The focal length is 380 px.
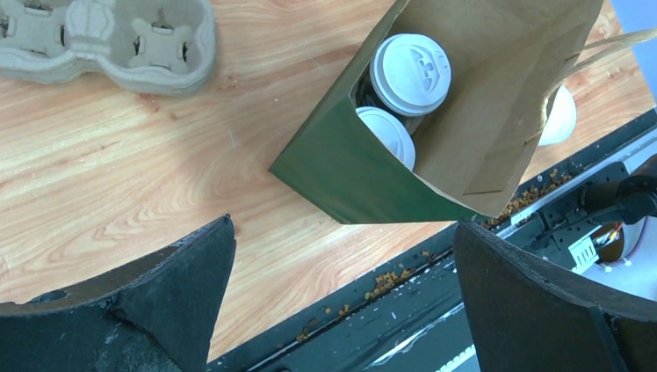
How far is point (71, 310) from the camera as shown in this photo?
63 mm

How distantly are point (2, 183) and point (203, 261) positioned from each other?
37.8 cm

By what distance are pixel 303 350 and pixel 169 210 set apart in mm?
215

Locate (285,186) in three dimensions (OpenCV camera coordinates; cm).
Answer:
(-4.9, 0.1, 45.0)

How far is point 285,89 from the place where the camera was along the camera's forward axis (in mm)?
465

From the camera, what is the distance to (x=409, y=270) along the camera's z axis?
1.612 feet

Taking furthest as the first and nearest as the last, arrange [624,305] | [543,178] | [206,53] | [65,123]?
[543,178], [65,123], [206,53], [624,305]

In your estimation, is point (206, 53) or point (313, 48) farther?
point (313, 48)

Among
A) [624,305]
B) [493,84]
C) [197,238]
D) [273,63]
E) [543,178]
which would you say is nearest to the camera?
[624,305]

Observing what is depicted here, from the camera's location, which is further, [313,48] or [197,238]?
[313,48]

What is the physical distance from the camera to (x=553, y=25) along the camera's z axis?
0.295 metres

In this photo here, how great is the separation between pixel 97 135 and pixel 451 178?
1.169 feet

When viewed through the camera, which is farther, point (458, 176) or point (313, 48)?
point (313, 48)

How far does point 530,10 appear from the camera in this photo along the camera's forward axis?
1.019 feet

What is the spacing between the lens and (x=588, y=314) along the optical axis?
6.6 cm

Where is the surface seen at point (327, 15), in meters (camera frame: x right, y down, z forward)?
(-0.001, -0.222, 0.492)

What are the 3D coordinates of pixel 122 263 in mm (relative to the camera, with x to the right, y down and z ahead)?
(-209, 79, 396)

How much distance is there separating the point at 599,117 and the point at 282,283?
0.582 metres

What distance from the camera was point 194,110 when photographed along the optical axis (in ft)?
1.419

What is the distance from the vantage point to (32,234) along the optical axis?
0.378 metres

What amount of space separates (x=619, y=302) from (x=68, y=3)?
46.3 cm

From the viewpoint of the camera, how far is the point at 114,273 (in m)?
0.091

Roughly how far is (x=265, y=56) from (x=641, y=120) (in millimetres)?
684
